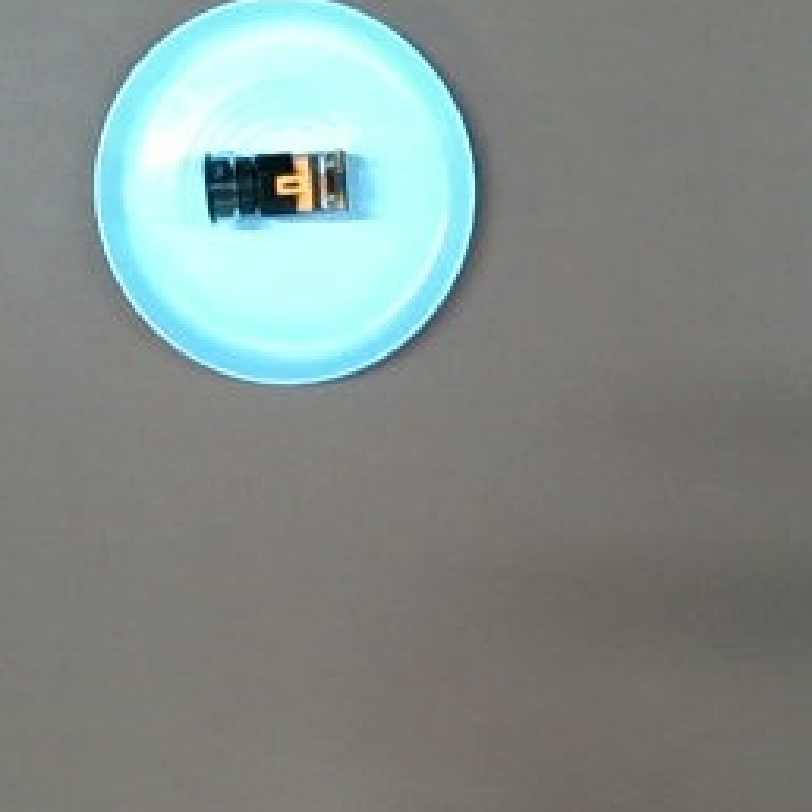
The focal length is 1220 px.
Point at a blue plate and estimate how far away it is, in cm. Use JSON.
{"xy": [303, 297], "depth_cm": 60.6}
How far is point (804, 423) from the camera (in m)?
0.611
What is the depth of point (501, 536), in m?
0.628
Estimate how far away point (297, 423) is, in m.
0.622
